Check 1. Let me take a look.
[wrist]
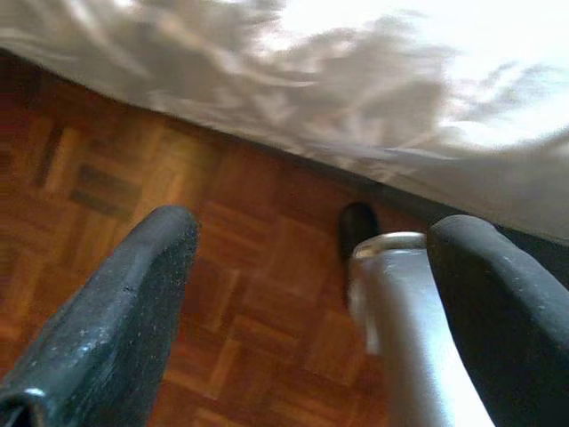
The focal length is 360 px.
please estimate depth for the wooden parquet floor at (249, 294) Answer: Roughly 27.4 in.
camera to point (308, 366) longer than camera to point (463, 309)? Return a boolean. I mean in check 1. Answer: True
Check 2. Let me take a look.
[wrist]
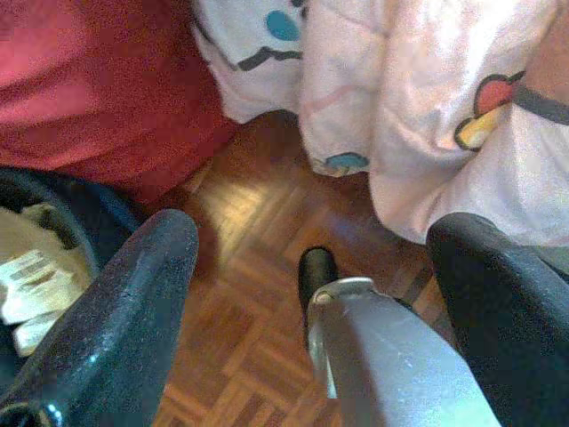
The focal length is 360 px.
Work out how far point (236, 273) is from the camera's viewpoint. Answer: 25.4 in, roughly.
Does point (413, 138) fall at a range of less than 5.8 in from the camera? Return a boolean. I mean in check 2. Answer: False
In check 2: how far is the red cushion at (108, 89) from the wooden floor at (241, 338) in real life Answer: I get 18.7 in.
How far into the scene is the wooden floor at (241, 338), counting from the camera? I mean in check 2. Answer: The depth is 25.6 in.
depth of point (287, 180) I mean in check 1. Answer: The depth is 26.5 in.
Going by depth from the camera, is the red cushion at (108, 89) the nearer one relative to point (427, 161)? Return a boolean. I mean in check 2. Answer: False
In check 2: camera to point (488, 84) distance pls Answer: 7.5 in from the camera.
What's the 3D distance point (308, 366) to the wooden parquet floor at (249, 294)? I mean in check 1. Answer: Roughly 7.2 in in a straight line.
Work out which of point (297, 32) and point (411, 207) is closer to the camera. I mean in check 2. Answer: Looks like point (297, 32).
